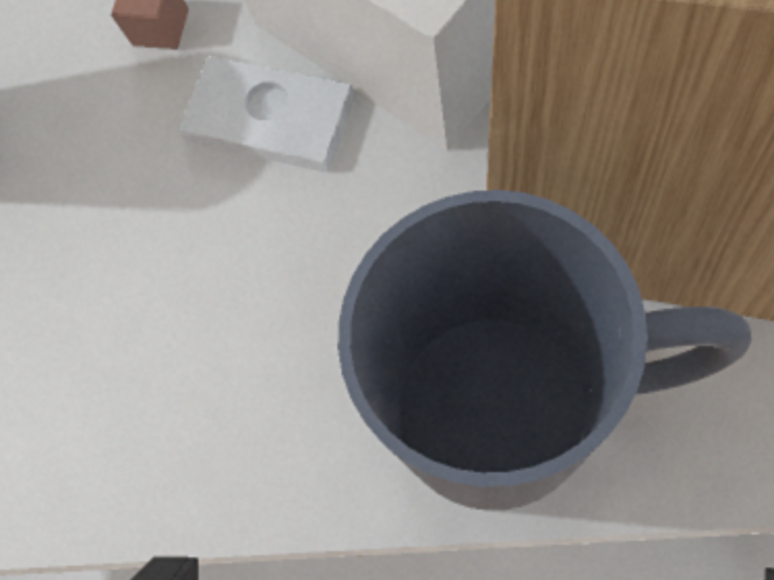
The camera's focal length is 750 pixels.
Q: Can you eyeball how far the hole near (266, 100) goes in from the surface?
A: ~4 mm.
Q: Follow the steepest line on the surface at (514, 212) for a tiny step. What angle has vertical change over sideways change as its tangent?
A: ~88°.
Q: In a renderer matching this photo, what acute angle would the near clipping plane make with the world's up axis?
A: ~69°.
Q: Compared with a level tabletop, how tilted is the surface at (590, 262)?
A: ~90°.
